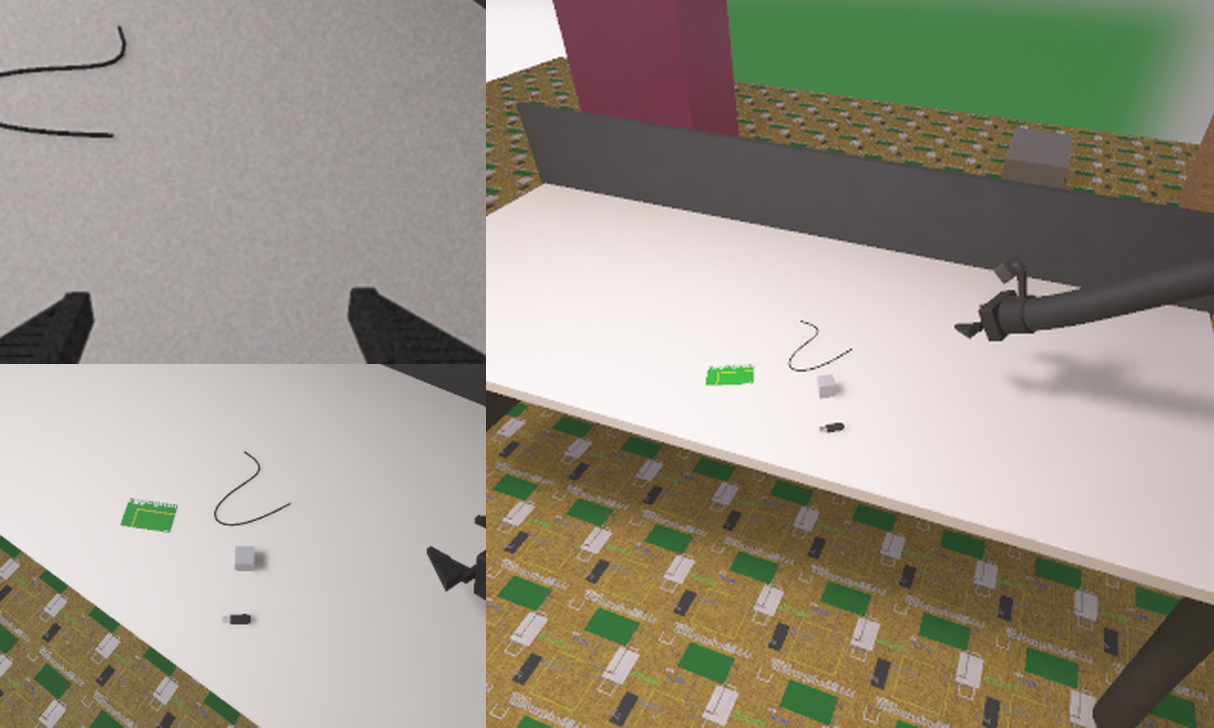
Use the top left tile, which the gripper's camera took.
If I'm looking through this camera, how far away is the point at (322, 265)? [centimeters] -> 29.8 cm
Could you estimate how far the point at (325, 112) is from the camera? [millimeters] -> 387 mm
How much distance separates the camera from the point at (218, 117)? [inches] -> 14.6 in
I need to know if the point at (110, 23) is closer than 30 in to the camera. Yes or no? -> yes
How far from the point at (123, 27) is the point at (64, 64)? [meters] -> 0.070 m
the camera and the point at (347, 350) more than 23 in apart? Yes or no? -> no
